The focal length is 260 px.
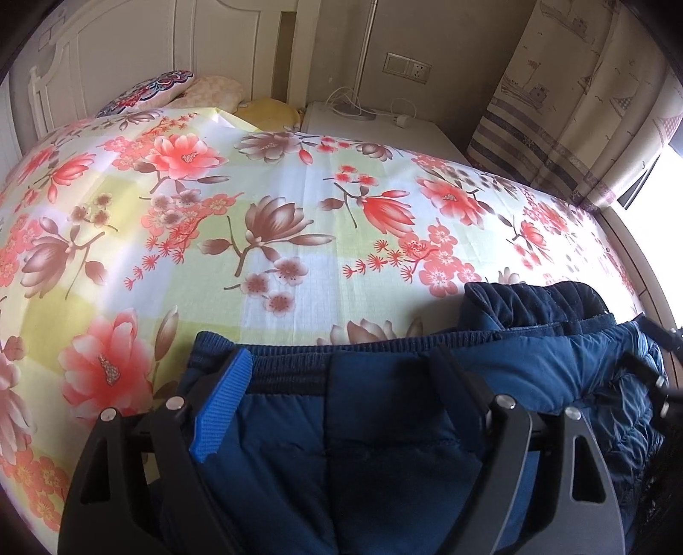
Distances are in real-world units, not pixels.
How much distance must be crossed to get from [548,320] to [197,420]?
230 mm

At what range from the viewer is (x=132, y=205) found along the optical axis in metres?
0.160

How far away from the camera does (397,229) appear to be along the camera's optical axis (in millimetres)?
213

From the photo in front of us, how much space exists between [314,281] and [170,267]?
0.337ft

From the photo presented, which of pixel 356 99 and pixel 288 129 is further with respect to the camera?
pixel 356 99

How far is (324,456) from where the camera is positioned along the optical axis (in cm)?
9.9

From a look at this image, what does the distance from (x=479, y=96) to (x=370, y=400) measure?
1182 millimetres

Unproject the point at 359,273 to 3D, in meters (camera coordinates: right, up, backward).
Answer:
(0.013, 0.005, -0.179)

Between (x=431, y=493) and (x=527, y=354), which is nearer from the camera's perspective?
(x=431, y=493)

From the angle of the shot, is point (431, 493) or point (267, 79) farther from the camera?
point (267, 79)

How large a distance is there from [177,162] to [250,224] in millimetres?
121

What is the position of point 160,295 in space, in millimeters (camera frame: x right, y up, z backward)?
(-117, -10, -142)

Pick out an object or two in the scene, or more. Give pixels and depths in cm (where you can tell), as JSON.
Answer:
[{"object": "dark blue padded garment", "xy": [384, 427], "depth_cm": 10.6}, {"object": "flowered bed sheet", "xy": [278, 205], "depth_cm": 20.6}, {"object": "white headboard", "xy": [128, 43]}, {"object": "bright window", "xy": [666, 179]}, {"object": "patterned curtain", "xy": [576, 107]}]

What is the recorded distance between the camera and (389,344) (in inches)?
5.31

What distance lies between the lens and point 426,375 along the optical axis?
121mm

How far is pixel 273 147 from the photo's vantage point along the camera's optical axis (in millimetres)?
262

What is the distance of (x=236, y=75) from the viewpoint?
665 mm

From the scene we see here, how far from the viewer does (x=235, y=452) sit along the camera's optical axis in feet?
0.310
